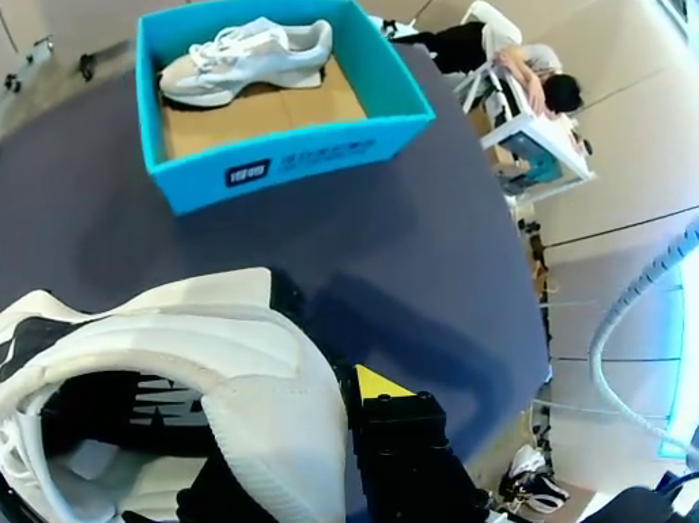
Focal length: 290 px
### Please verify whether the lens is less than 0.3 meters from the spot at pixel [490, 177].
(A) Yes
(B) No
(B) No

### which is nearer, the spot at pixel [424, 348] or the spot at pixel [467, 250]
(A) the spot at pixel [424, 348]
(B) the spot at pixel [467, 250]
(A) the spot at pixel [424, 348]

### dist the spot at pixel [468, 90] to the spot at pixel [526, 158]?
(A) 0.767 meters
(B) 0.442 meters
(B) 0.442 meters

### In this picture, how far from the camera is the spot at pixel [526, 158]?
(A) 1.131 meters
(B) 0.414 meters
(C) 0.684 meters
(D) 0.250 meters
(A) 1.131 meters

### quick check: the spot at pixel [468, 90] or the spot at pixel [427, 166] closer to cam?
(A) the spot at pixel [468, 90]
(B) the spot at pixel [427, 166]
(B) the spot at pixel [427, 166]

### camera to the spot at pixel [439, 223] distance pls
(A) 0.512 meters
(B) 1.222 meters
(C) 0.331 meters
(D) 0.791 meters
(A) 0.512 meters

